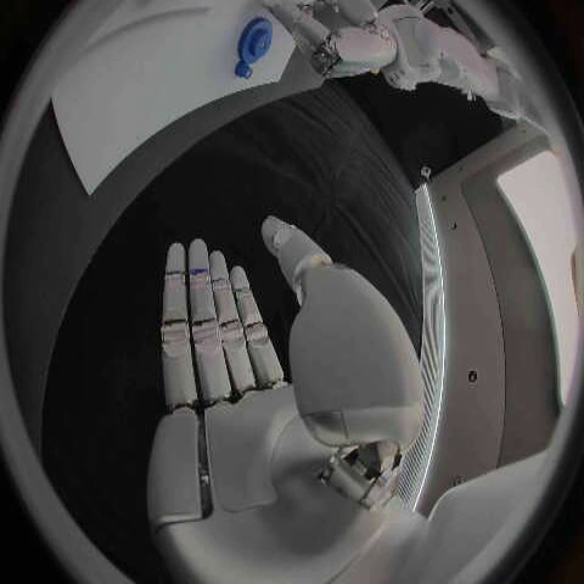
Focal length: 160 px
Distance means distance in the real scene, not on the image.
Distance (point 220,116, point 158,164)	137 millimeters
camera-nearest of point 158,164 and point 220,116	Point 158,164
